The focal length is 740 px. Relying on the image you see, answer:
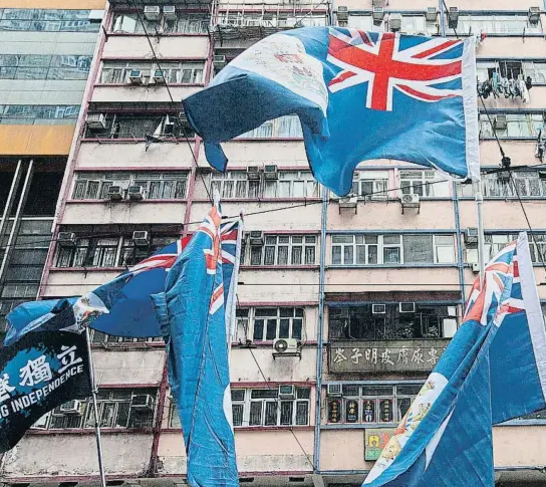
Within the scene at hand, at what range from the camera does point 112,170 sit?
23.9 m

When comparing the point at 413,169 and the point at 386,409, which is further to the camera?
the point at 413,169

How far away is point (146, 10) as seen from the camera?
1074 inches

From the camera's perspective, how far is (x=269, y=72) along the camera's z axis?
33.7 feet

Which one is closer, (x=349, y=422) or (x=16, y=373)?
(x=16, y=373)

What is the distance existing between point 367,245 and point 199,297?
11.4 m

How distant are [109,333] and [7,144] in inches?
595

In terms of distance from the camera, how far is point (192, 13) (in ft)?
90.1

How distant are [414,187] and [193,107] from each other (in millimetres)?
13951

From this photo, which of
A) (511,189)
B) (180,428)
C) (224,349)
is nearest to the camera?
(224,349)

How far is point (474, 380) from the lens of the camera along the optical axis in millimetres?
9370

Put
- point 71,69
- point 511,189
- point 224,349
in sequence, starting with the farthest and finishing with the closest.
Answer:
point 71,69 > point 511,189 > point 224,349

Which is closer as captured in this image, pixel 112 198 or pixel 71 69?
pixel 112 198

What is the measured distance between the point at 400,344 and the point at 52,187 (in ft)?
47.0

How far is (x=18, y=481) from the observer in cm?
1867

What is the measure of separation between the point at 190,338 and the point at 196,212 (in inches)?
494

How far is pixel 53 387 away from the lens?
41.0 feet

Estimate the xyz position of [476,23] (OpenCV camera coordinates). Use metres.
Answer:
(7.17, -7.76, 26.31)

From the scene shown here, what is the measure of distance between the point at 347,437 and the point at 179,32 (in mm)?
15963

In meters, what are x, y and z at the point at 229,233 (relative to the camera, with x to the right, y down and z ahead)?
(-0.75, -0.17, 12.82)

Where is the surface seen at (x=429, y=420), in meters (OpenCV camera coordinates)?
(1.91, 2.16, 9.07)

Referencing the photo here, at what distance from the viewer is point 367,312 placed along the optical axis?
67.4 ft

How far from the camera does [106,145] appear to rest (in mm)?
24545
